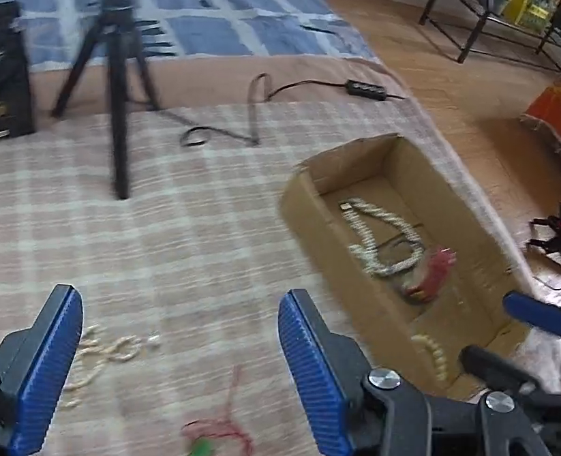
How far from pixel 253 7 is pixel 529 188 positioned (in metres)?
1.121

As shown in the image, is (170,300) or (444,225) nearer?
(170,300)

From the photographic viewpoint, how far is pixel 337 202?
1.451ft

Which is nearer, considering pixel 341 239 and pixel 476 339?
pixel 341 239

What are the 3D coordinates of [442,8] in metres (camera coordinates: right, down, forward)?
(0.961, -1.146, 1.977)

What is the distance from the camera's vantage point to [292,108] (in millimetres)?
521

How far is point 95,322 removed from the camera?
0.966ft

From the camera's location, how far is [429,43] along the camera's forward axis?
5.551 ft

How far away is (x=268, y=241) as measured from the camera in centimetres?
39.4

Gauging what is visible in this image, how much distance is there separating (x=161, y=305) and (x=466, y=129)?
52.13 inches

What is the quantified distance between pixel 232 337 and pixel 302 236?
4.57 inches

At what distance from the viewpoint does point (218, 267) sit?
35.9 cm

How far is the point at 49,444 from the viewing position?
23.2 cm

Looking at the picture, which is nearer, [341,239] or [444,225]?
[341,239]

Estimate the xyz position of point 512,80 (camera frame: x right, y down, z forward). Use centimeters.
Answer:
(125.1, -69.6, 184.5)

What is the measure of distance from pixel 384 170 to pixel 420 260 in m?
0.115

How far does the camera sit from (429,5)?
1732 mm

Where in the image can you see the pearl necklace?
(107, 352)
